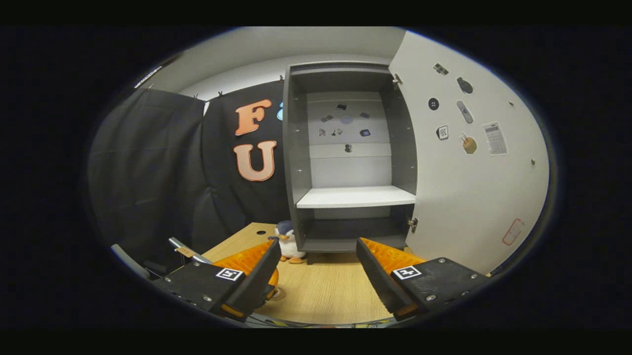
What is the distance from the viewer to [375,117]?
0.642 m

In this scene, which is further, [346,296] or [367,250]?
[346,296]

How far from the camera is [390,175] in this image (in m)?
0.670

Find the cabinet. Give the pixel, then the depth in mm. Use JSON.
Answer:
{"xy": [296, 172], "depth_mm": 475}

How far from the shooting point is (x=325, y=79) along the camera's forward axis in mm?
500

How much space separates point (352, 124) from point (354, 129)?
3.3cm

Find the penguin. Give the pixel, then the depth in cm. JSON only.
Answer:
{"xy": [286, 241], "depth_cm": 56.3}

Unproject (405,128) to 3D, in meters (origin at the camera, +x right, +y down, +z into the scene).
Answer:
(0.297, -0.202, 0.444)

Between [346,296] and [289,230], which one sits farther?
[289,230]

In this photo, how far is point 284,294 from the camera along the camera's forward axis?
0.375 metres

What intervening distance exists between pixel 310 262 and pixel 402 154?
59.2 cm

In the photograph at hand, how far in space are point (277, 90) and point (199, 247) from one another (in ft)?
3.963

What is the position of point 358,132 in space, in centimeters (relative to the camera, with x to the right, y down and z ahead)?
(18.8, -25.3, 66.3)

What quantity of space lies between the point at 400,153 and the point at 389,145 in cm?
13.6

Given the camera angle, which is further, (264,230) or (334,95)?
(264,230)

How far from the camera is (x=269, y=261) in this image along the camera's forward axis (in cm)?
10.8

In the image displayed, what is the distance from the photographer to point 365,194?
0.533 meters

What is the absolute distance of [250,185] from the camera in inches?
35.31

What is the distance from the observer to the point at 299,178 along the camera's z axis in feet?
1.652
